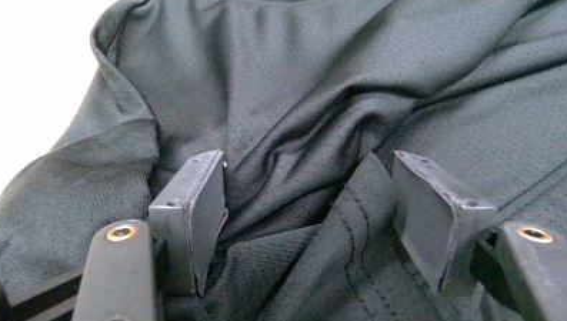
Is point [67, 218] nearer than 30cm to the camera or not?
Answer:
yes
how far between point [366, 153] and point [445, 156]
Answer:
3.2cm
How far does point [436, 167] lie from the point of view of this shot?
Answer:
9.1cm
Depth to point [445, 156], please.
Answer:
12.6cm
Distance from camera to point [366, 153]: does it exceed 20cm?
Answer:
no
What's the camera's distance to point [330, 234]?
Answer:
9.8cm
